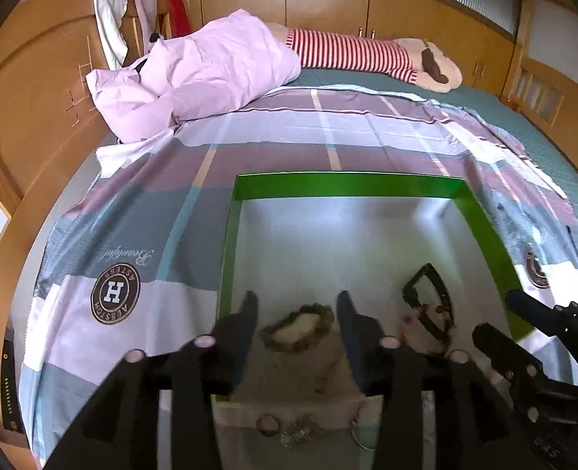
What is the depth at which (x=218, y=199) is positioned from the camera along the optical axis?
31.1 cm

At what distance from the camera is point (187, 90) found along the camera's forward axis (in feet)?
1.286

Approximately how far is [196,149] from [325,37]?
29.13 inches

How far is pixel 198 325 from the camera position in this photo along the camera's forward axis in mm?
207

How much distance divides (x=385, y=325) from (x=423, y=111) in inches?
23.51

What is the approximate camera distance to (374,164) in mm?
362

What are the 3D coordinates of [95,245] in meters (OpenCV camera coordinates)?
(-0.263, 0.015, 0.249)

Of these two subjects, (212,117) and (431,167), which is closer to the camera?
(431,167)

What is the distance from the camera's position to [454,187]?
24.6 centimetres

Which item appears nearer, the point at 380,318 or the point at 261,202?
the point at 380,318

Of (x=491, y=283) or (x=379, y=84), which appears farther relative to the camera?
(x=379, y=84)

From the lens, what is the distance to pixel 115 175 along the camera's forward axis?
31.0 cm

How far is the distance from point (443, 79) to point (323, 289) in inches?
38.74

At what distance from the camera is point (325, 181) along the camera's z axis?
241mm

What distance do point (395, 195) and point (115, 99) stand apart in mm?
542

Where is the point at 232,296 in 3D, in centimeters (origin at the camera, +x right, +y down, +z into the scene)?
(-4.7, 5.2, 19.4)

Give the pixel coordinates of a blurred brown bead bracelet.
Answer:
(300, 327)

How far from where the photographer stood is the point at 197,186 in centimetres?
32.8
